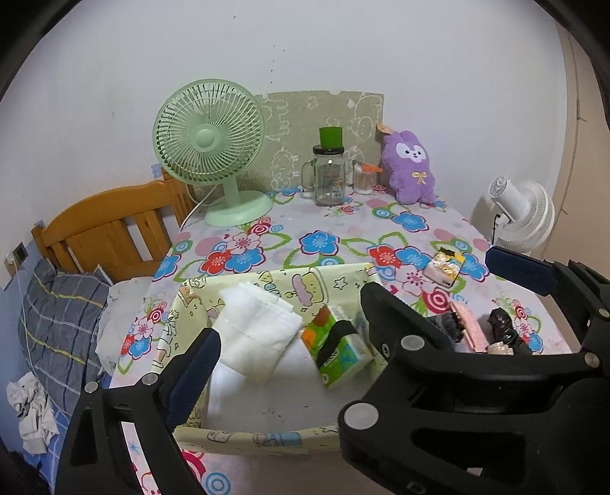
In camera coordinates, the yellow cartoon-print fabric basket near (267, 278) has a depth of 0.223 metres.
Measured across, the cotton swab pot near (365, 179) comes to 0.067 metres.
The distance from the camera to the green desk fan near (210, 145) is 0.348 metres.
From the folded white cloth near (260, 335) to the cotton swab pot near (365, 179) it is 0.511 metres.
